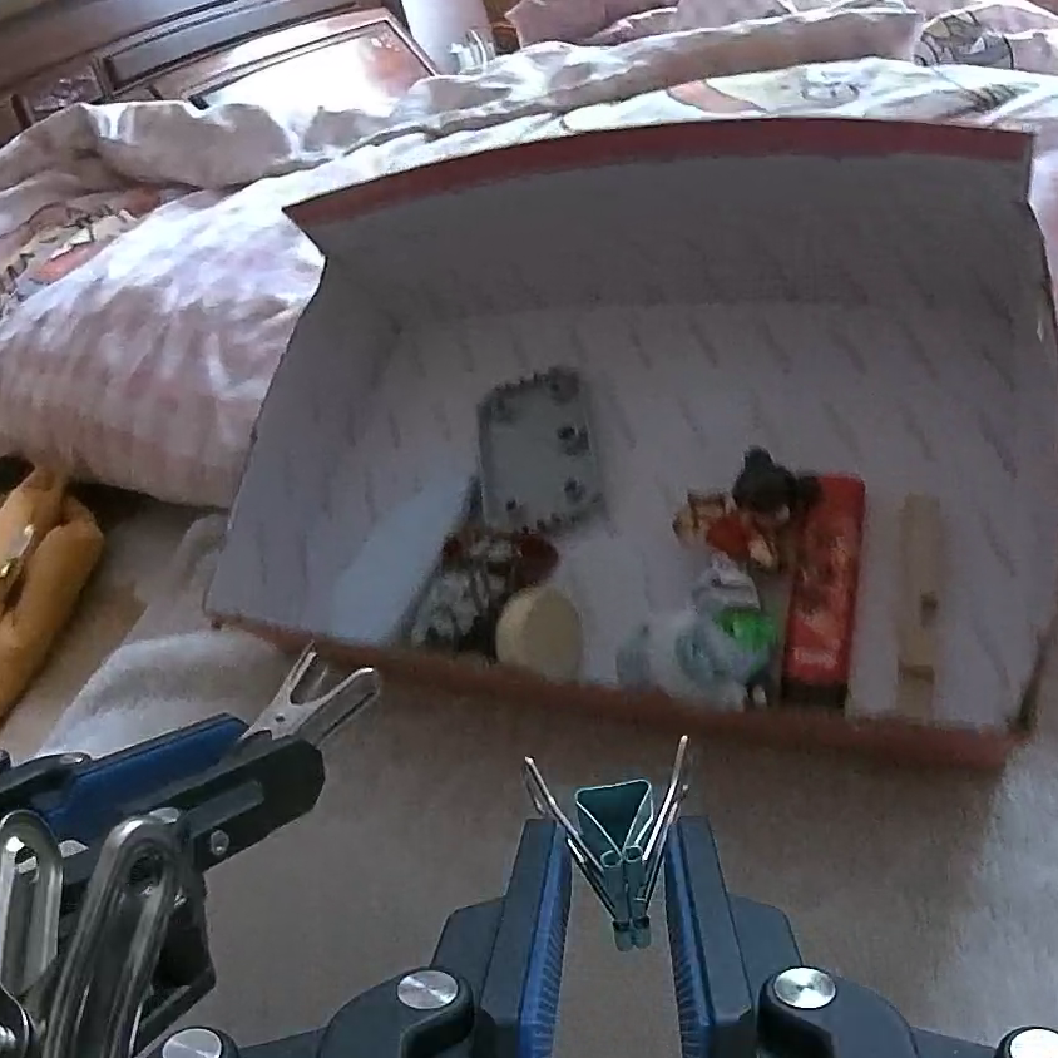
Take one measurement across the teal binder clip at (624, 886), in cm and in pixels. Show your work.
Real size ≈ 2.7 cm
Endpoints: (610, 783), (633, 947)
Size in the image = √((633 − 610)² + (947 − 783)²) = 166 px
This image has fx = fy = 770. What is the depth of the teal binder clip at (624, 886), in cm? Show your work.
Depth = focal length × real size / size in the image = 770 × 2.7 / 166 = 12.5 cm
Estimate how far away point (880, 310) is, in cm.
25.4
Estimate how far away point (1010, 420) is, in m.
0.227
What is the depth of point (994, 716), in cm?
20.6
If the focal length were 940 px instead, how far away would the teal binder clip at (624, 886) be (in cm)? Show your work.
Depth = focal length × real size / size in the image = 940 × 2.7 / 166 = 15.3 cm
